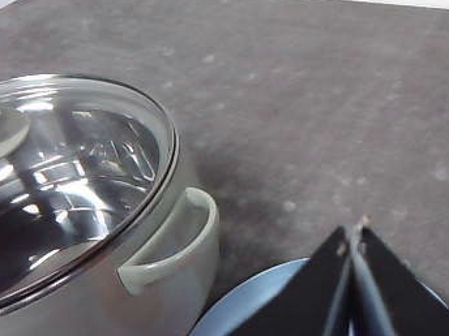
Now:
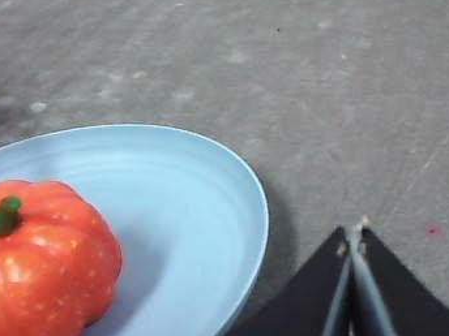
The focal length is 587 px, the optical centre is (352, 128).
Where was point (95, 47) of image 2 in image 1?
[326, 142]
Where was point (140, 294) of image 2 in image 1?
out of view
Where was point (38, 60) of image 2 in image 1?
[283, 151]
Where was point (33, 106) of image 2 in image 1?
[285, 204]
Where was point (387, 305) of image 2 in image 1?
on the gripper
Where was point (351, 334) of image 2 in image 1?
on the gripper
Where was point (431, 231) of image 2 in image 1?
out of view
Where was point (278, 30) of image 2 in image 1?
out of view
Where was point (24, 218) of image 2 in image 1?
out of view
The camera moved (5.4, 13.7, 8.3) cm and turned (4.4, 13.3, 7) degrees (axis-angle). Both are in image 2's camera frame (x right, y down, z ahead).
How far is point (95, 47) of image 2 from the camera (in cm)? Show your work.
In image 1: (326, 142)
Lens distortion: small
Corrected for the turn = (326, 142) rotated by (-4.4, -13.3, -7) degrees = (190, 201)
Shift in y = 201 - 47 = 154 px
Pixels from centre = 201 - 128 = 73 px
Depth = (focal length * move down - pixels from centre * move ahead) / shift = (587 * 13.7 - 73 * 8.3) / 154 = (8041.9 - 605.9) / 154 = 7436 / 154 = 48.3 cm
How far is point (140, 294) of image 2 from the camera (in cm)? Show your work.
In image 1: out of view, so can't triangulate
Depth by eye: about 26.8 cm
